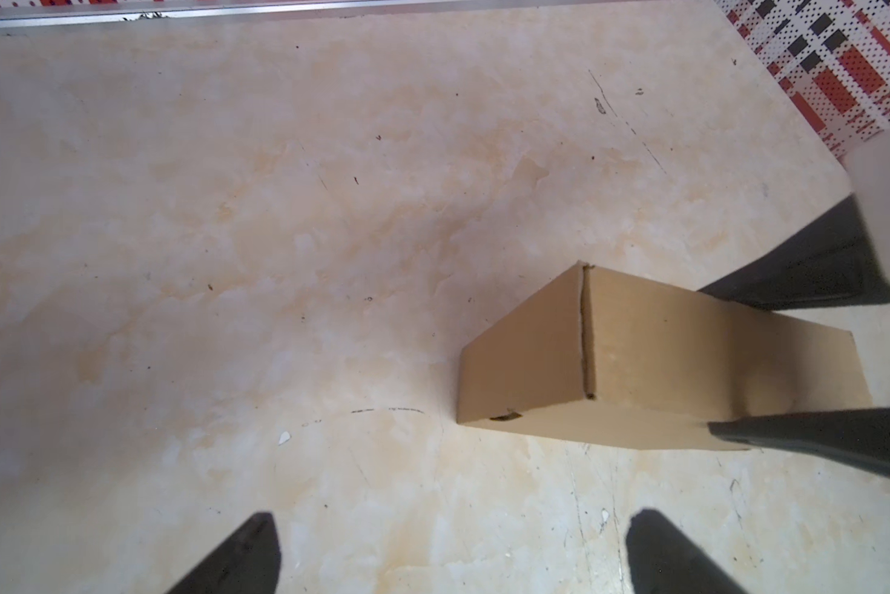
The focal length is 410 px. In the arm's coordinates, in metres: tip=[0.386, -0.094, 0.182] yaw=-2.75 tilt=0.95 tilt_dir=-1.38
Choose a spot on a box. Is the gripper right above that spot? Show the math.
Box: at (651, 359)
Spot straight below the gripper: (370, 528)
Error right in the picture ≈ 0.084 m
Error up in the picture ≈ 0.053 m
Picture right, in the arm's axes = (cos(yaw), sin(yaw)) = (cos(-2.75), sin(-2.75)) = (-0.924, -0.382)
Picture up, in the arm's axes = (-sin(yaw), cos(yaw)) = (0.382, -0.924)
Move = error right · picture right + error up · picture up = 0.084 · (-0.924, -0.382) + 0.053 · (0.382, -0.924) = (-0.057, -0.081) m
Goal = tip + move = (0.386, -0.094) + (-0.057, -0.081) = (0.329, -0.175) m
Distance to move = √((-0.057)² + (-0.081)²) = 0.099 m
Lined up (within 0.02 m)? 0.099 ≥ 0.02, so no
